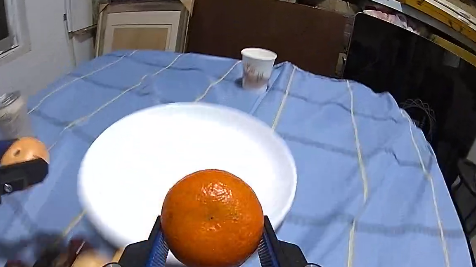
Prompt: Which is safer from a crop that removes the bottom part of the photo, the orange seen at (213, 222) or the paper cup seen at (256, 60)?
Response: the paper cup

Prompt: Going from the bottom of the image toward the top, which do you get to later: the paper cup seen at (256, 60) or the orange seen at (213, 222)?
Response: the paper cup

